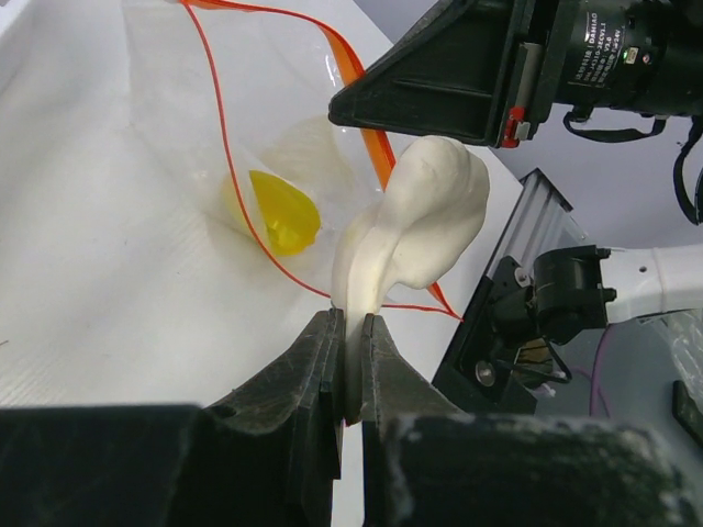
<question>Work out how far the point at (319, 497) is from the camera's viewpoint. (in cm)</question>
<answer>The camera is 7.3 cm from the point at (319, 497).</answer>
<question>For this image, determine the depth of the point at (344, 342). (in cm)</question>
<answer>12.1 cm, roughly.</answer>
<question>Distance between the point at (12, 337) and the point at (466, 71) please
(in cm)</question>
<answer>Roughly 33.4 cm.</answer>
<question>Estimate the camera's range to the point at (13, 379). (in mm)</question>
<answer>Its depth is about 320 mm.</answer>
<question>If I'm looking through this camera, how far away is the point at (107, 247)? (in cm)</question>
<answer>Around 38.1 cm.</answer>
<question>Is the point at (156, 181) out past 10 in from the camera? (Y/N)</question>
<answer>Y</answer>
